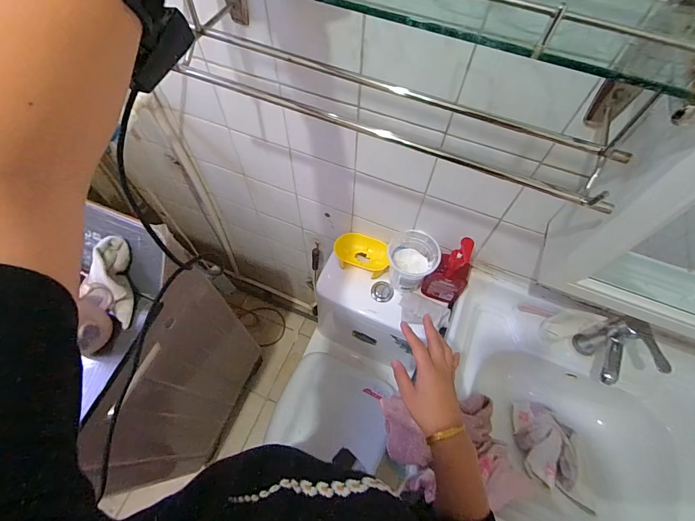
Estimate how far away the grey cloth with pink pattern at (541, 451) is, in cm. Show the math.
Opposite edges: (538, 402), (549, 488)
True size ≈ 19.7 cm
Size in the image = √((549 - 538)² + (488 - 402)²) = 87 px
Focal length ≈ 350 px
Distance = focal length × true size / size in the image = 350 × 19.7 / 87 = 79.3 cm
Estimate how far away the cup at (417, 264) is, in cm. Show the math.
Opposite edges: (411, 229), (411, 292)
True size ≈ 15.1 cm
Size in the image = 292 - 229 = 63 px
Distance = focal length × true size / size in the image = 350 × 15.1 / 63 = 83.9 cm
